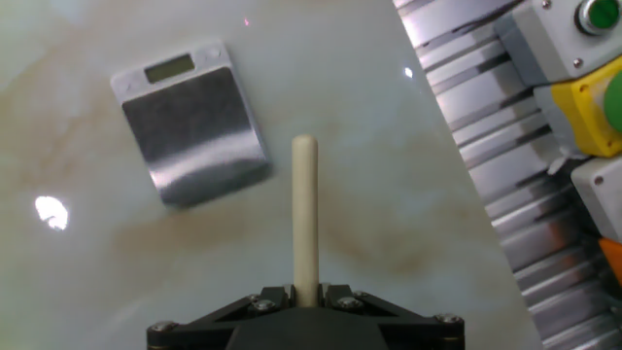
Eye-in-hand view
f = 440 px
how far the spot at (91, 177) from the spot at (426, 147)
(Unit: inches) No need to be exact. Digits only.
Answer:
12
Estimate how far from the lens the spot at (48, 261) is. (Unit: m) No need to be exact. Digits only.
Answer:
0.41
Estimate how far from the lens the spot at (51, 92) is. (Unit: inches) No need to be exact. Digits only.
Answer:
15
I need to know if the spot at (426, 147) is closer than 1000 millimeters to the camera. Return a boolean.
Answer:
true
